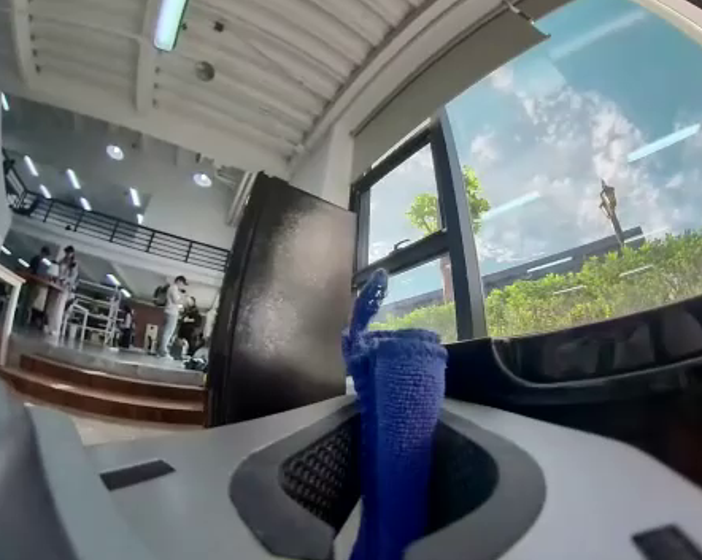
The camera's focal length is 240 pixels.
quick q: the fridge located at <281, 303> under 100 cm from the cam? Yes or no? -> Yes.
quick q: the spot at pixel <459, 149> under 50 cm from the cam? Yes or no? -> No.
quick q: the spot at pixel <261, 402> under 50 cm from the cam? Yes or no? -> No.
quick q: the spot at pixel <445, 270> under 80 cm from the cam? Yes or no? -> No.
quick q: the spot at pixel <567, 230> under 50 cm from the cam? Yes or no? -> No.
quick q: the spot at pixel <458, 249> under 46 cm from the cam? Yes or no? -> No.
